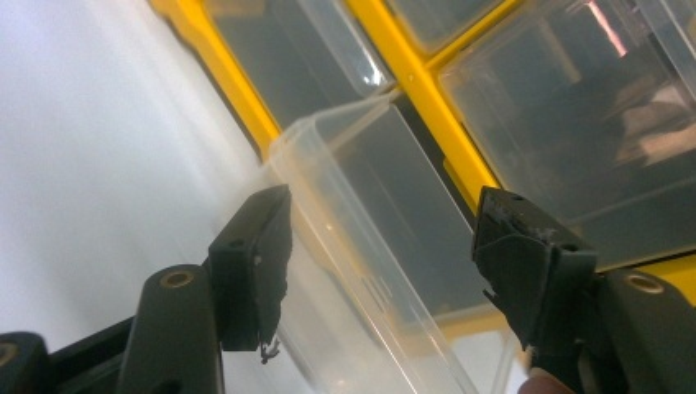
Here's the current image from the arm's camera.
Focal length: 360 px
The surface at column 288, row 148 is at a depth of 4.5 in.
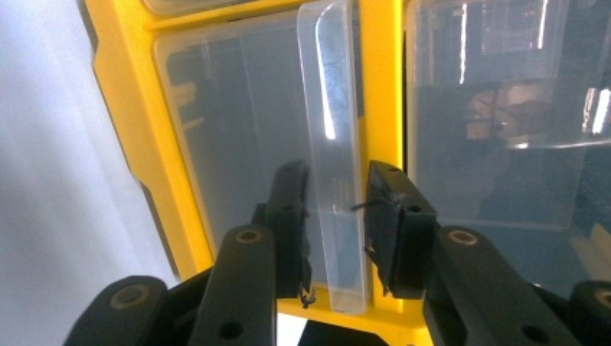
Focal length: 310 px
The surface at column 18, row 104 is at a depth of 4.1 in.
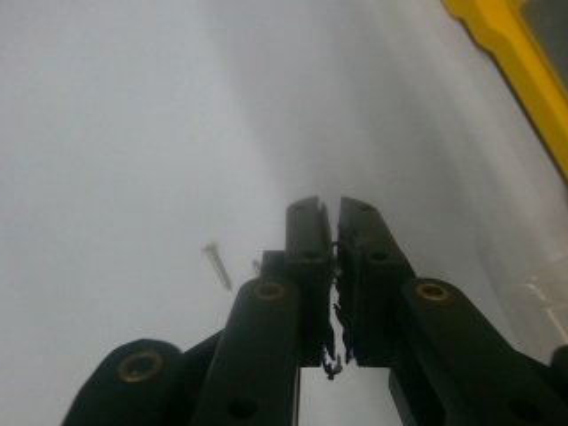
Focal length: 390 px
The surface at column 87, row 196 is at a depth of 8.1 in.
